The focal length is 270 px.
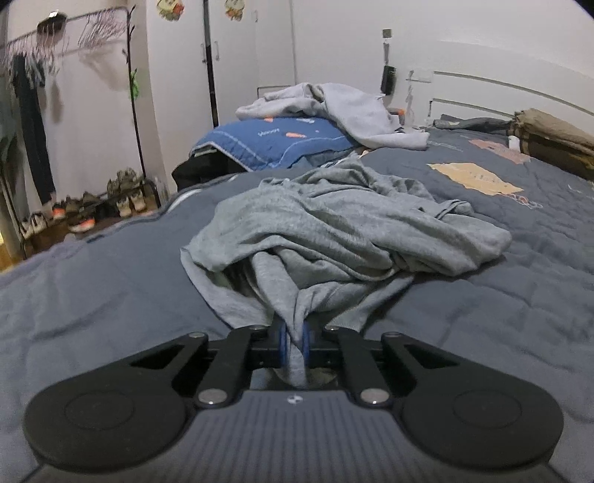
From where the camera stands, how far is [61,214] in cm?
125.0

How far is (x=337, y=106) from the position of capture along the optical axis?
0.76 meters

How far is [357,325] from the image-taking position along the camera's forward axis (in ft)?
0.54

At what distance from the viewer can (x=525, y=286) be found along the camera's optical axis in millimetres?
197

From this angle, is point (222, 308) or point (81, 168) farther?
point (81, 168)

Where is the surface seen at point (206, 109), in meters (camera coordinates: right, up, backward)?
(-0.559, 0.898, -1.546)

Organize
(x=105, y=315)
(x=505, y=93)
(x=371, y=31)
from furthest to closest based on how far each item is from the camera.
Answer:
1. (x=371, y=31)
2. (x=505, y=93)
3. (x=105, y=315)

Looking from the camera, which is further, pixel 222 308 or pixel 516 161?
pixel 516 161

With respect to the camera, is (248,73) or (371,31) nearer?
(371,31)

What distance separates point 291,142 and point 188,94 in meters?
1.24

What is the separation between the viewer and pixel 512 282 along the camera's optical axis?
0.671ft

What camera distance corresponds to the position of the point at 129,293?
8.95 inches

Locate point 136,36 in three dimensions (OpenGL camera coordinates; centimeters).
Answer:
(-97.3, 131.8, -111.7)

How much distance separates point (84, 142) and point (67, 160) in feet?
0.56

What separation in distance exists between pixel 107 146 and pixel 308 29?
1711mm

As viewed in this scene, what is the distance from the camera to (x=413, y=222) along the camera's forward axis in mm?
213

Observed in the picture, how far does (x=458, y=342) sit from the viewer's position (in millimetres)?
163

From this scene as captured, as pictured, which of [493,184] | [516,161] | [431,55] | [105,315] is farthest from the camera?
[431,55]

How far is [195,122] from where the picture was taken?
5.041ft

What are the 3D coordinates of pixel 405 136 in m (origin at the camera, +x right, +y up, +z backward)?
(0.319, 0.321, -0.695)

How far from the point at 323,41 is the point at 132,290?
210.7 cm

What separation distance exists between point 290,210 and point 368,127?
68.9 centimetres

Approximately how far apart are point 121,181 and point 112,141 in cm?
35.5
